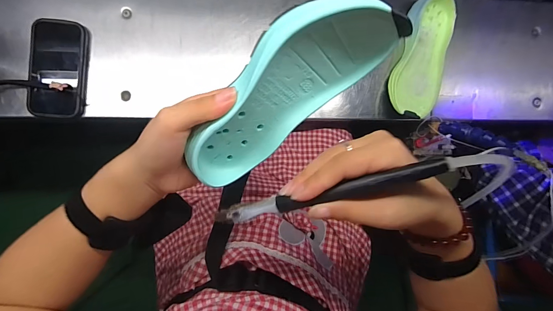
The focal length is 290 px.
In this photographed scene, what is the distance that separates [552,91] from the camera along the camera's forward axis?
0.598m

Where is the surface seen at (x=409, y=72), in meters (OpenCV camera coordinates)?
(0.240, -0.150, 0.529)

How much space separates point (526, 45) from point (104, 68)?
0.809 metres

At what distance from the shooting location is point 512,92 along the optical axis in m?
0.589

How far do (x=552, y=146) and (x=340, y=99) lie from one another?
2.020 ft

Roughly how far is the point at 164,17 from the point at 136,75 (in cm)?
10.9

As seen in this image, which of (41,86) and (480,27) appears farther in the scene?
(480,27)

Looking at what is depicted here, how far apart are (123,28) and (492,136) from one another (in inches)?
24.32

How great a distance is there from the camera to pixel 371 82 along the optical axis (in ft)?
1.764

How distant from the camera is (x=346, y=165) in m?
0.199

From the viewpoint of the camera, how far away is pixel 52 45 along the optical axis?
1.522 ft

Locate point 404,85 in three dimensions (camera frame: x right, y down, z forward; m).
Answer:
(0.228, -0.126, 0.523)

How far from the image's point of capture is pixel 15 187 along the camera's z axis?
42.90 inches

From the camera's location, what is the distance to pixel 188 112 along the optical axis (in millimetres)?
209

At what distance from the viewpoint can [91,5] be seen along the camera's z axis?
0.488 metres

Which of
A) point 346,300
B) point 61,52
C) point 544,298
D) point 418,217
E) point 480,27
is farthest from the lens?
point 544,298

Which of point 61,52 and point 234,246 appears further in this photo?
point 61,52

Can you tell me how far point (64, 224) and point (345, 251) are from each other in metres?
0.378

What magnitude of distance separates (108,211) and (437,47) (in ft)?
1.897

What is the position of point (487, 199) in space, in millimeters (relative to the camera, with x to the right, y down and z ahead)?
(563, 118, 778)

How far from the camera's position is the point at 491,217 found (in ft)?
2.543

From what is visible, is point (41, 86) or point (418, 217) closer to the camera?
point (418, 217)

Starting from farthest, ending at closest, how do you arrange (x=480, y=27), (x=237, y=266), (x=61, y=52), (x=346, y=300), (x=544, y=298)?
(x=544, y=298) > (x=480, y=27) > (x=61, y=52) > (x=346, y=300) > (x=237, y=266)
